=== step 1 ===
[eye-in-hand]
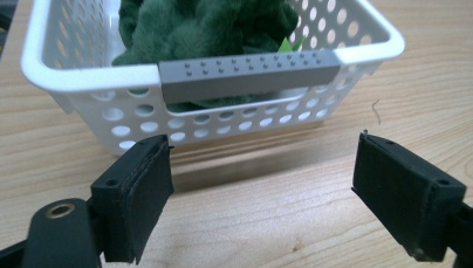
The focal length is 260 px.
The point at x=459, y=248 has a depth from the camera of 0.062 meters.
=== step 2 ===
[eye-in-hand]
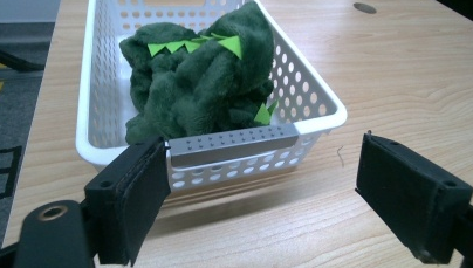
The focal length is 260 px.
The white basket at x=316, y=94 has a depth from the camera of 0.203 meters.
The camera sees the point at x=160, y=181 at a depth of 0.090 meters.
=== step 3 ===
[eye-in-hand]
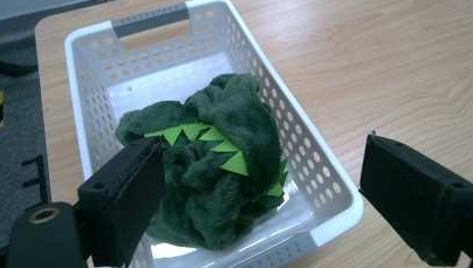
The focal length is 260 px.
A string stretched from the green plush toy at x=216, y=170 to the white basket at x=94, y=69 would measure 0.205 meters.
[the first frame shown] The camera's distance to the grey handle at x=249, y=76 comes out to 0.104 meters.
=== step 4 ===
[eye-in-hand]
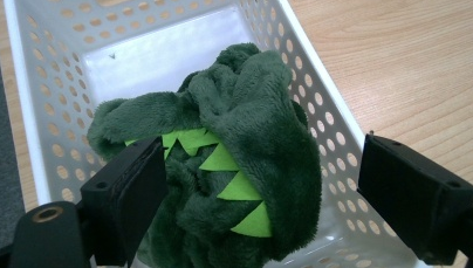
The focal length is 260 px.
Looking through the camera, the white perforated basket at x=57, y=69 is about 0.184 meters away.
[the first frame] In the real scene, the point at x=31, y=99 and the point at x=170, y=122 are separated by 0.113 meters, point to point.
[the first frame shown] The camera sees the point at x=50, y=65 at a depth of 0.100 meters.
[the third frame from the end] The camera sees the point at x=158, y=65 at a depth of 0.210 meters.
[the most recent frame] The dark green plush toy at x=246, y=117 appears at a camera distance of 0.113 meters.
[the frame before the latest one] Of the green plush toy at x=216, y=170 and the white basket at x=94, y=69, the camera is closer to the green plush toy.
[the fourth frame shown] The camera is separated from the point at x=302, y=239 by 0.111 meters.
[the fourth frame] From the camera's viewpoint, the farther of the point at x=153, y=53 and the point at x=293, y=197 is the point at x=153, y=53.
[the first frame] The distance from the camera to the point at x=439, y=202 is 0.064 meters.
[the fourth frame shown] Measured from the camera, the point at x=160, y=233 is 0.141 meters away.
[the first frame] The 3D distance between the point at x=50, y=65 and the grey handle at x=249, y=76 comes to 0.079 meters.
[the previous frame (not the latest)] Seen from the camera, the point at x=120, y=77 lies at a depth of 0.303 meters.
